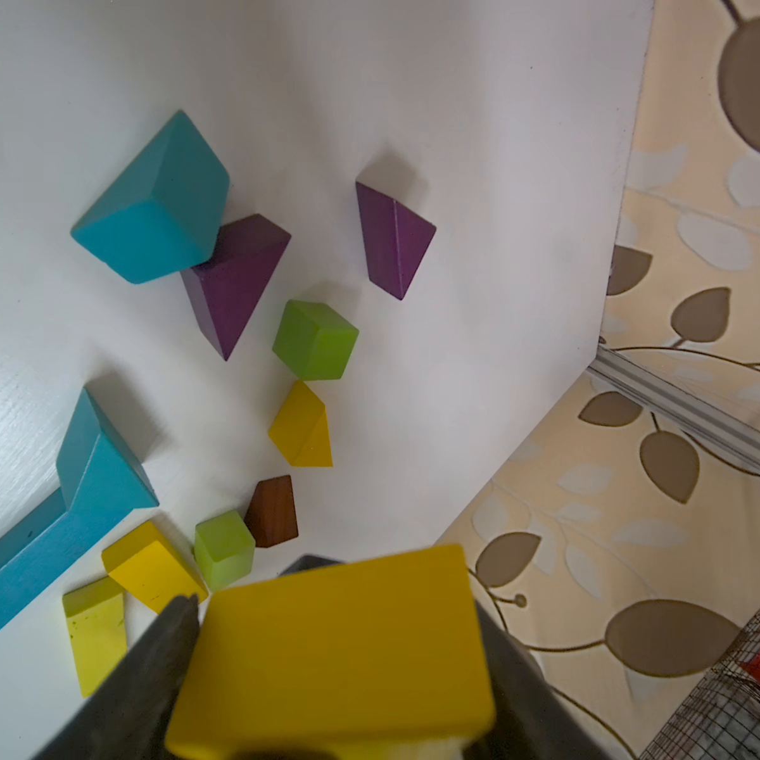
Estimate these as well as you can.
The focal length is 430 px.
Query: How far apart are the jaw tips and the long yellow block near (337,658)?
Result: The long yellow block near (337,658) is 0.031 metres away.
